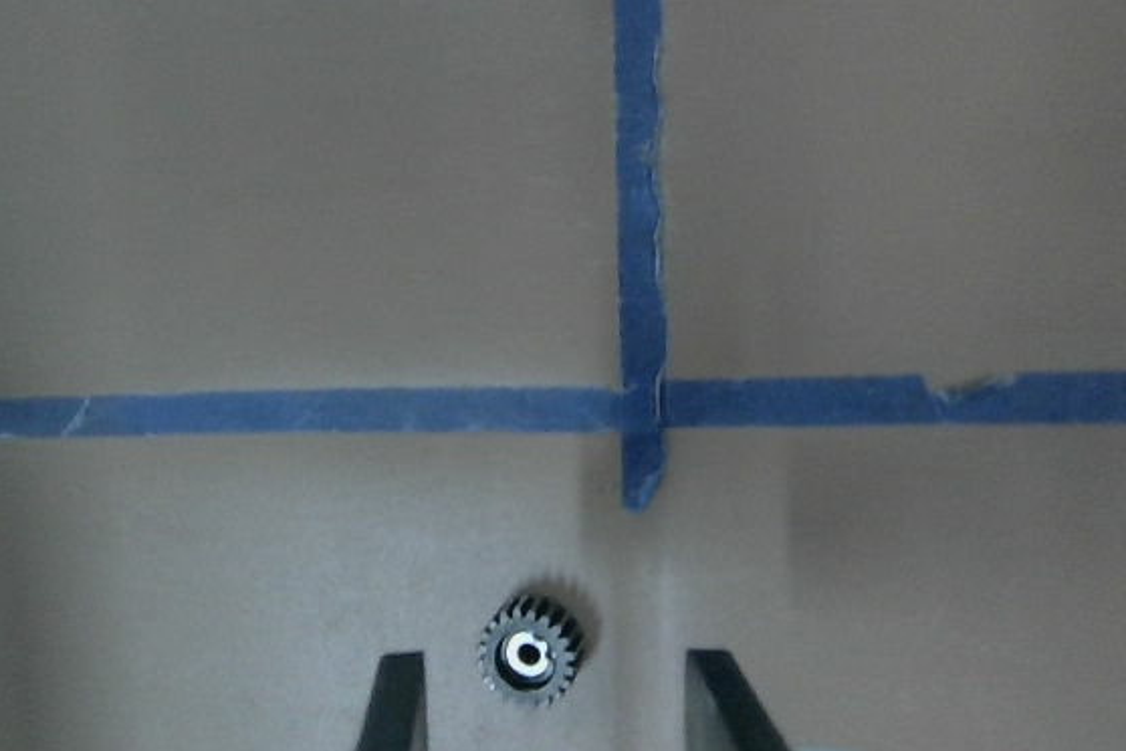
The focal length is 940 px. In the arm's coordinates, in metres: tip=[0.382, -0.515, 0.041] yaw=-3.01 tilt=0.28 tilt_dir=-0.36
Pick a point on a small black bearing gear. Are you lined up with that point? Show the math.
Small black bearing gear: pixel (531, 645)
Spot straight below the gripper: (592, 635)
Offset right in the image ≈ -0.012 m
Offset up in the image ≈ -0.002 m
Image right, in the arm's axes = (cos(yaw), sin(yaw)) = (cos(-3.01), sin(-3.01)) = (-0.991, -0.131)
Image up, in the arm's axes = (-sin(yaw), cos(yaw)) = (0.131, -0.991)
Move = offset right × image right + offset up × image up = -0.012 × (-0.991, -0.131) + (-0.002) × (0.131, -0.991) = (0.012, 0.004) m
New position = tip + move = (0.382, -0.515) + (0.012, 0.004) = (0.394, -0.511) m
Length of the move = √(0.012² + 0.004²) = 0.013 m
Lined up (within 0.02 m)? 0.013 < 0.02, so yes
